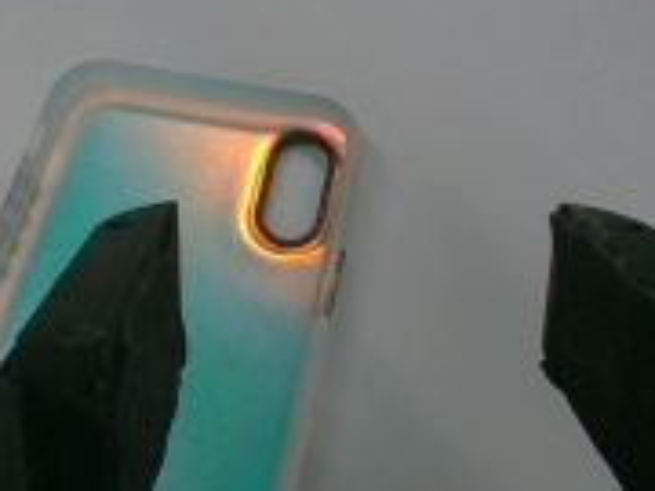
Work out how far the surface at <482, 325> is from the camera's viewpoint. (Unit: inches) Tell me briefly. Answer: The depth at the surface at <482, 325> is 7 inches.
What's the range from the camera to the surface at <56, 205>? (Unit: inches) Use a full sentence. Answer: The camera sees the surface at <56, 205> at a depth of 7 inches.
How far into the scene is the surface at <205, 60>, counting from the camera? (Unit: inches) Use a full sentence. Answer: From the lens, the surface at <205, 60> is about 8 inches away.
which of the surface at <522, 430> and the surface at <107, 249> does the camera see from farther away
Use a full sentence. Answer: Comparing how far the surface at <522, 430> and the surface at <107, 249> are from the camera, the farther is the surface at <522, 430>.
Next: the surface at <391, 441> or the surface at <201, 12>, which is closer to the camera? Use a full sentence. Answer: In the depth comparison of the surface at <391, 441> and the surface at <201, 12>, the closer one is the surface at <391, 441>.
